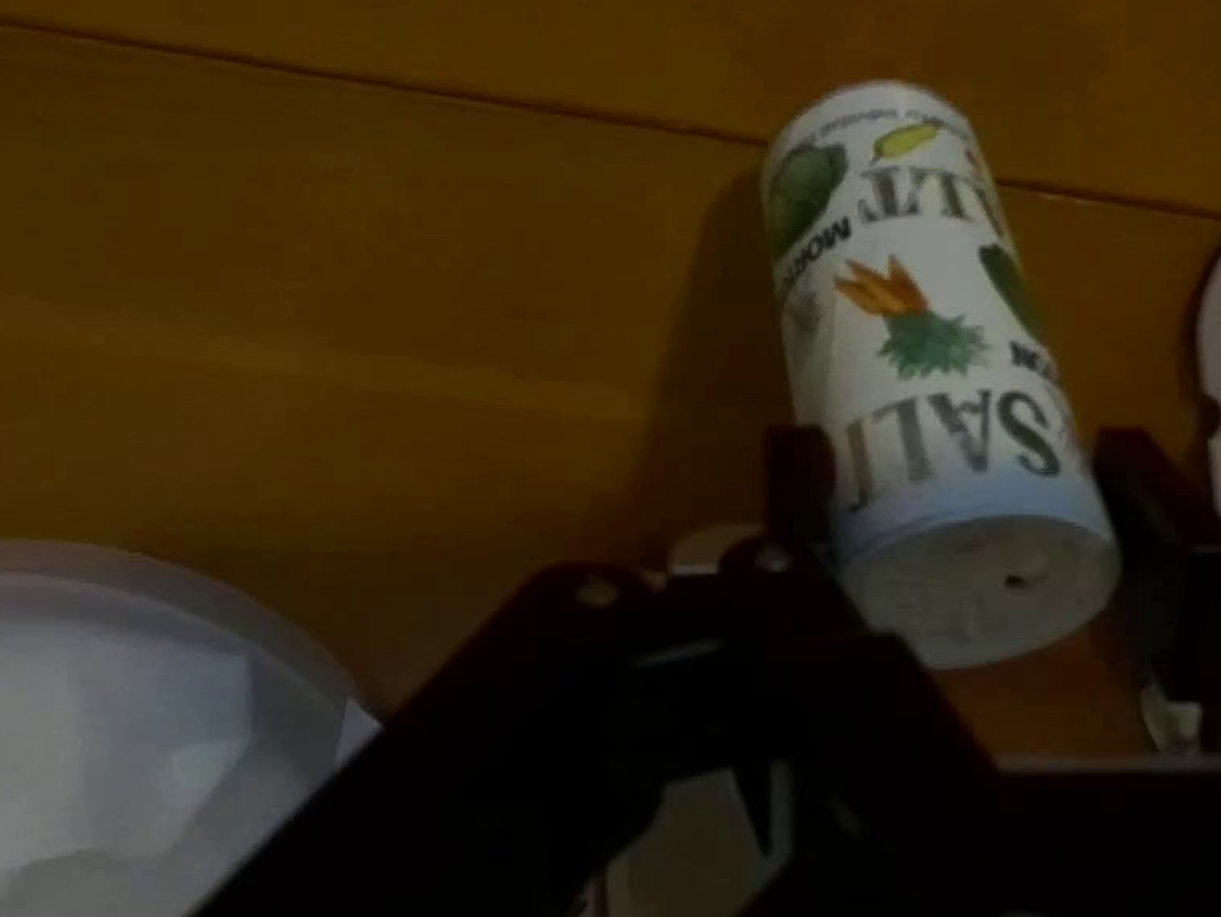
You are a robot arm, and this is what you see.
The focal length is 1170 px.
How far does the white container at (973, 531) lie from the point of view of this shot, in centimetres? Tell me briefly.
The white container at (973, 531) lies at roughly 14.9 centimetres from the camera.
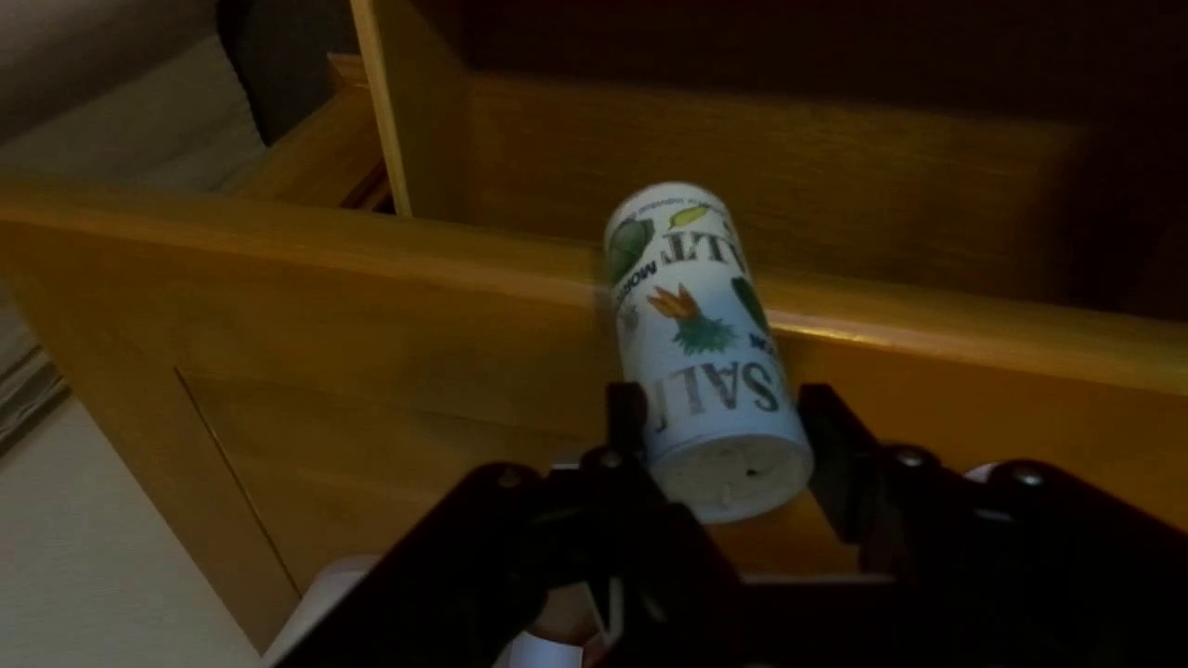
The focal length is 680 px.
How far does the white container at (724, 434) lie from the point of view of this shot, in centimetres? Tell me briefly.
The white container at (724, 434) lies at roughly 14.3 centimetres from the camera.
